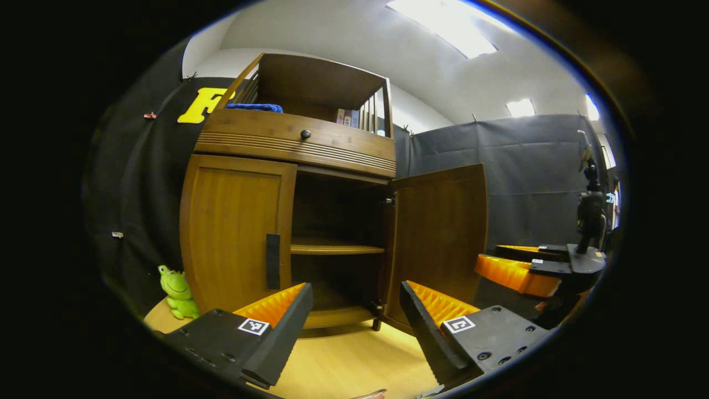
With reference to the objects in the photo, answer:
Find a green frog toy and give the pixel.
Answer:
[179, 288]

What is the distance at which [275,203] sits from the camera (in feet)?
1.25

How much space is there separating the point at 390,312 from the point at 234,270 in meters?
0.47

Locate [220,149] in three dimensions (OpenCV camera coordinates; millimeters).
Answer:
(-322, -142, 325)

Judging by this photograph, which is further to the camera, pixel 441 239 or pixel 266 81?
pixel 266 81

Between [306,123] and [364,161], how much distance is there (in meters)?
0.21

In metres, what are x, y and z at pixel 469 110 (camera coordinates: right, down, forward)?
(1.941, -1.710, 2.095)

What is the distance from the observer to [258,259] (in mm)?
350

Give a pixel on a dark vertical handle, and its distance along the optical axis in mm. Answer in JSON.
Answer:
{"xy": [273, 269], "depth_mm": 344}

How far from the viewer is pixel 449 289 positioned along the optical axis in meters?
0.29

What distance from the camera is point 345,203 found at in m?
0.80

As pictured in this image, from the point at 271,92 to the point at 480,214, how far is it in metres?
1.08

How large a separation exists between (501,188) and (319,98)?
122.6 centimetres

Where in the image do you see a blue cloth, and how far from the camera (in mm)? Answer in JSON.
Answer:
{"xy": [255, 107], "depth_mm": 414}

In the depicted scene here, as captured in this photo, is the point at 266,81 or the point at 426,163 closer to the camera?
the point at 266,81

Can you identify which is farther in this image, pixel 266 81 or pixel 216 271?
pixel 266 81

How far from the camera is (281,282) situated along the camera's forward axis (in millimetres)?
361

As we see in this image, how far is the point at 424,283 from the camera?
362 millimetres

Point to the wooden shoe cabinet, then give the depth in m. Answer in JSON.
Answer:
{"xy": [293, 150], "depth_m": 0.408}

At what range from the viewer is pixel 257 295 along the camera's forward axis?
0.34 m

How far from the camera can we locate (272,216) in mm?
376
